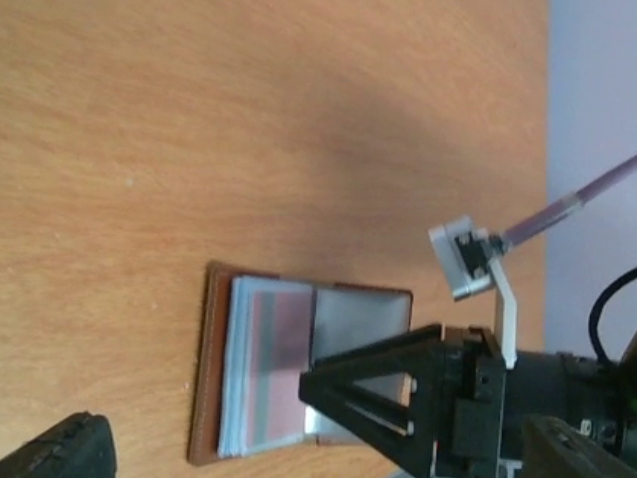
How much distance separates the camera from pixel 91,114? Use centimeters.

around 26 centimeters

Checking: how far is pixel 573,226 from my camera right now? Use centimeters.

around 80 centimeters

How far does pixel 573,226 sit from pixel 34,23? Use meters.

around 0.73 meters

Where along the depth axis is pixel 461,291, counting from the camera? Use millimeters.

around 301 millimeters

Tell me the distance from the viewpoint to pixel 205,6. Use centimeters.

around 31 centimeters

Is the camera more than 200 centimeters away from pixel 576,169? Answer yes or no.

no

